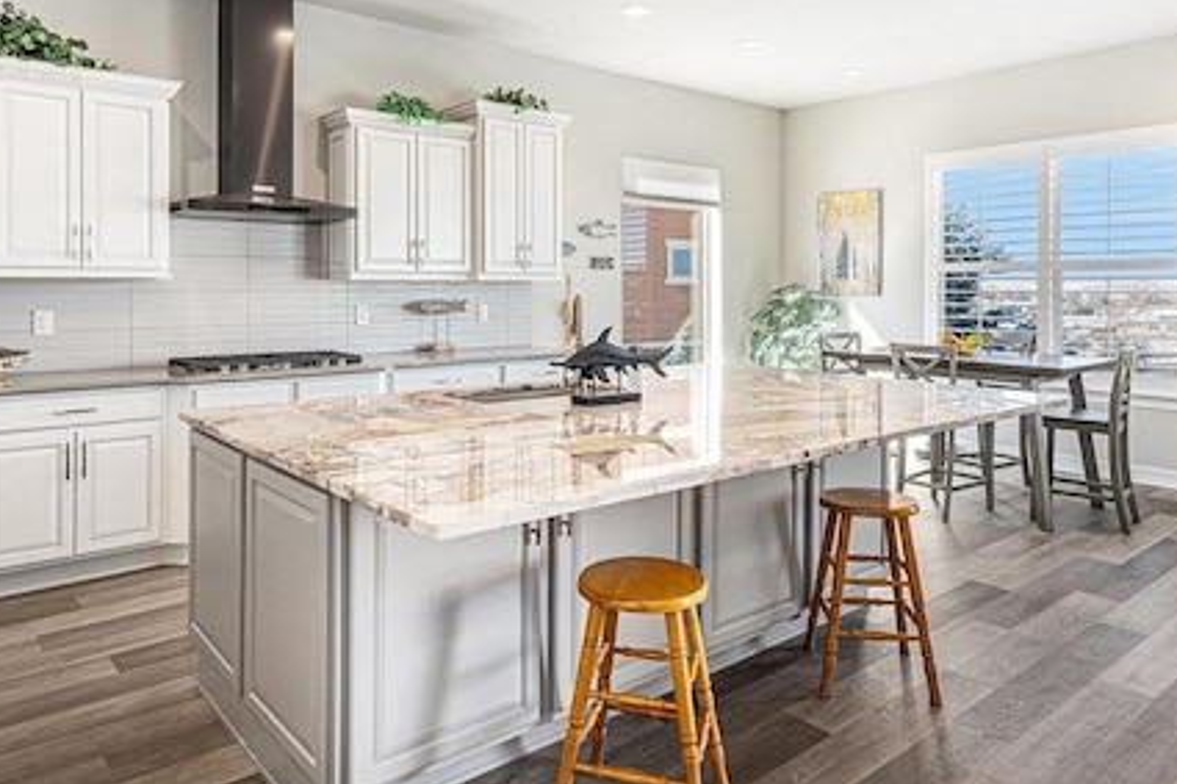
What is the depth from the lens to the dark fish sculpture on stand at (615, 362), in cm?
294.6
